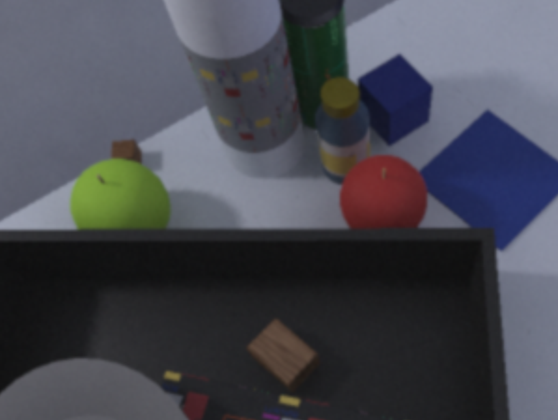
Question: What's the depth of the spot at <215, 122> in this frame?
(A) 142 cm
(B) 232 cm
(C) 53 cm
(D) 87 cm
Answer: C

Question: What's the depth of the can at <314, 38> in this frame?
(A) 72 cm
(B) 50 cm
Answer: B

Question: What's the depth of the block at <396, 99> in this frame?
(A) 545 cm
(B) 54 cm
(C) 117 cm
(D) 253 cm
Answer: B

